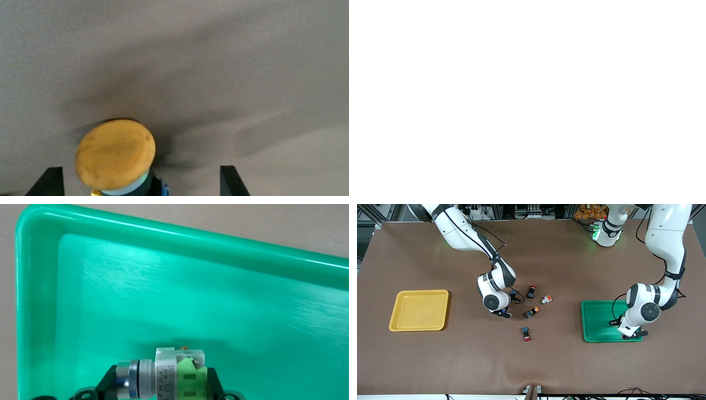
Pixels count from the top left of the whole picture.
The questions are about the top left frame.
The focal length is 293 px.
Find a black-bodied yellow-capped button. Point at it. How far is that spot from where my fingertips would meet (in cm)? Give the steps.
Where the fingertips would meet: pixel (141, 173), depth: about 16.4 cm
Black-bodied yellow-capped button: pixel (117, 156), depth: about 13.3 cm
Forward = object depth - fingertip depth = 13.3 - 16.4 = -3.1 cm
Right of the fingertips: about -0.9 cm
Down from the fingertips: about -1.9 cm
Distance = sqrt(forward^2 + right^2 + down^2) = sqrt((-3.1)^2 + (-0.9)^2 + (-1.9)^2) = 3.7 cm
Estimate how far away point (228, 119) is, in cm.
15.6
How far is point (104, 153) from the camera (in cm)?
13.5
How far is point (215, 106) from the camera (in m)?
0.151
